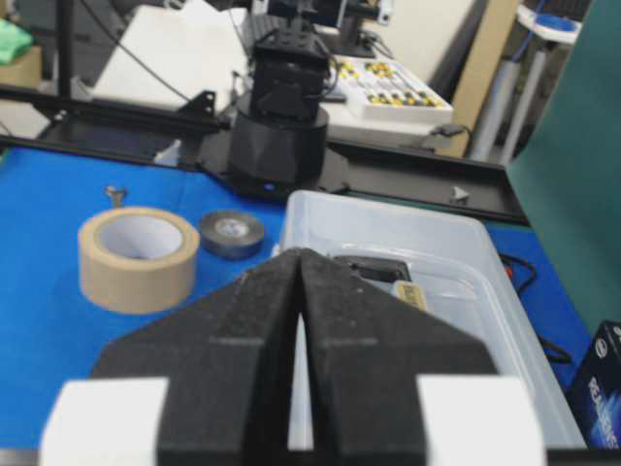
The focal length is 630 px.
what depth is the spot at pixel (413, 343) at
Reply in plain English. The spot at pixel (413, 343) lies at roughly 8.9 centimetres from the camera.
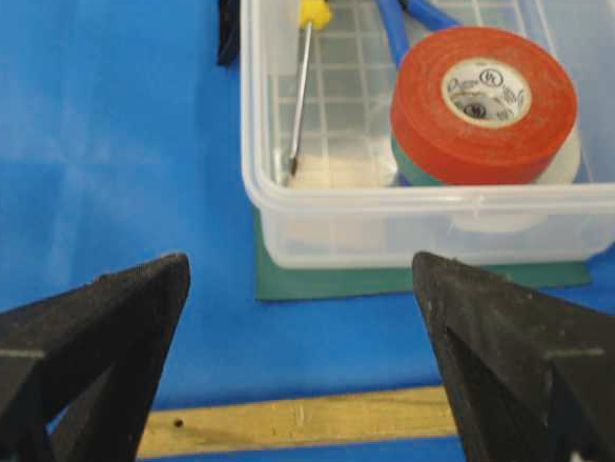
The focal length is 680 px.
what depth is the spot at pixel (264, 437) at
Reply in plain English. The spot at pixel (264, 437) lies at roughly 28.5 centimetres from the camera.
